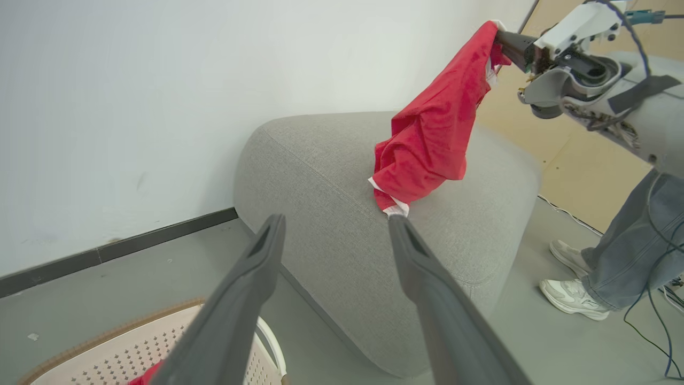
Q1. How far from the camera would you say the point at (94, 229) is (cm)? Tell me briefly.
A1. Looks like 49.2 centimetres.

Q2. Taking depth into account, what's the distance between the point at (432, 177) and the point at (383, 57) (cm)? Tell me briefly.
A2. Around 56.7 centimetres.

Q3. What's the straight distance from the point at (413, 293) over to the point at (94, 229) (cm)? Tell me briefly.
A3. Straight line: 64.8 centimetres.

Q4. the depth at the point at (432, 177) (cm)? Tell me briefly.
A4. Approximately 36.6 centimetres.

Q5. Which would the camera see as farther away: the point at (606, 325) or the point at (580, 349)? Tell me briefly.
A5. It's the point at (606, 325).

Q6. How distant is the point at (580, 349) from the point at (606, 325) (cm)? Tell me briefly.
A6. That's roughly 25.5 centimetres.

